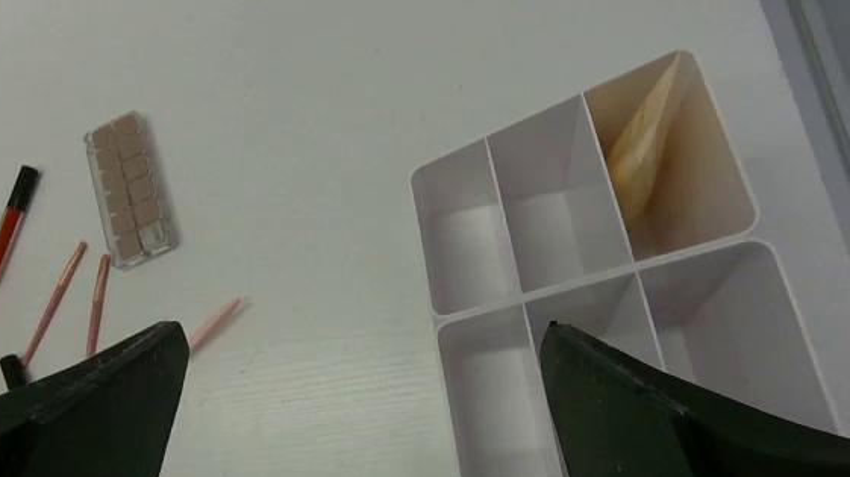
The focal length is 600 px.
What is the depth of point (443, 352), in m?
0.326
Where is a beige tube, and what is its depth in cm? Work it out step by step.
Location: (646, 141)
Edge pixels: (623, 129), (664, 144)
Size in the image = √((664 - 623)² + (144 - 129)²) = 44 px
Physical size ≈ 2.2 cm
Distance = focal length · physical size / size in the image = 600 · 2.2 / 44 = 30.0 cm
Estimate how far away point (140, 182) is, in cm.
47.1
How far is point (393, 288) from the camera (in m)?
0.406
